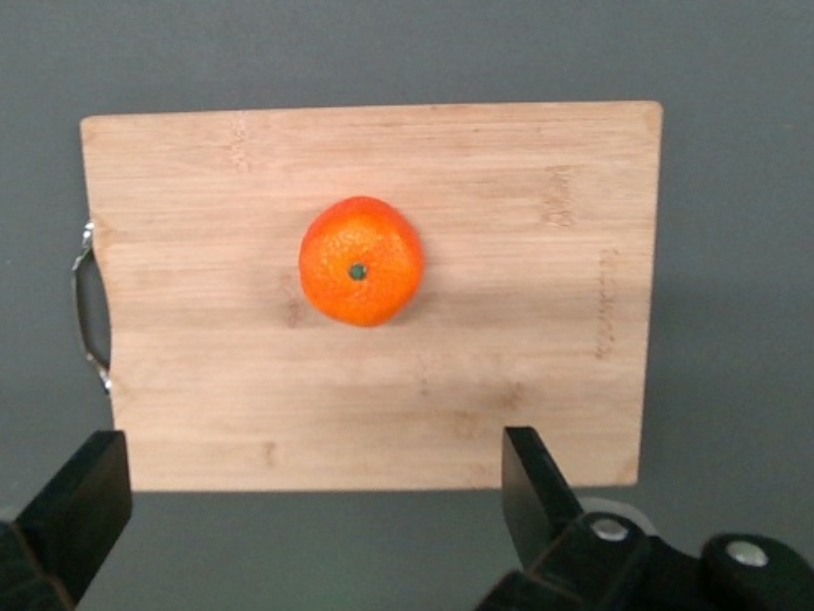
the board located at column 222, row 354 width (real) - 0.33 m.
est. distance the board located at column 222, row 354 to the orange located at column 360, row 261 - 0.12 m.
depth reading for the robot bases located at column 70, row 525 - 0.12 m.
